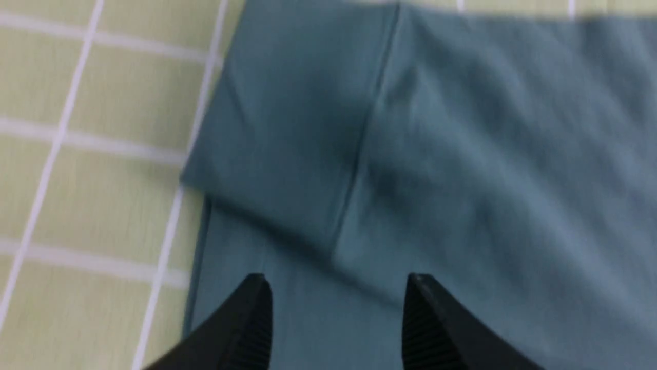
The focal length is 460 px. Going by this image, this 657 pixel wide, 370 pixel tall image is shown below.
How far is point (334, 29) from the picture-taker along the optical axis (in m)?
0.190

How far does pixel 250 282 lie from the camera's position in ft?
0.353

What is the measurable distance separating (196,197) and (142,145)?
0.029 metres

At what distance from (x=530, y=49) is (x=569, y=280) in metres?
0.095

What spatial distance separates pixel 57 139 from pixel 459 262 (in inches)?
6.14

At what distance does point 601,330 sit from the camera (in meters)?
0.169

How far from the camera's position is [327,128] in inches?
7.11

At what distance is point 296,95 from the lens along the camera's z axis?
0.183 m

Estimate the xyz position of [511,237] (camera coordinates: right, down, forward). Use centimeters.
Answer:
(6.8, 1.8, 17.5)

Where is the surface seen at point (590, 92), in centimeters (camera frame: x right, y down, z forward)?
(10.7, -4.0, 19.2)

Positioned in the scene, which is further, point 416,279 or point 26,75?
point 26,75

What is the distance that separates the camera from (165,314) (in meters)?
0.160

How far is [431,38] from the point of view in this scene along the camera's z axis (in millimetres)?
193

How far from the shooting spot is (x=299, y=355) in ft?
0.525

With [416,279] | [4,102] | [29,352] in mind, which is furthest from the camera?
[4,102]

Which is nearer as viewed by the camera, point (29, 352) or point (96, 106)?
point (29, 352)

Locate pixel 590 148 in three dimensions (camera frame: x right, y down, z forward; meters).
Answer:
(0.104, -0.017, 0.186)

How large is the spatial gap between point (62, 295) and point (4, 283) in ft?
0.067

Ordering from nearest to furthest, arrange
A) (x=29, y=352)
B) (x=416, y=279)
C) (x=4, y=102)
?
(x=416, y=279), (x=29, y=352), (x=4, y=102)

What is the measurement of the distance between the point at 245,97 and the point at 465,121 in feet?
0.286

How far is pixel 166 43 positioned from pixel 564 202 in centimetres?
16.8

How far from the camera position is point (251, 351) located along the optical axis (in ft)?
0.302
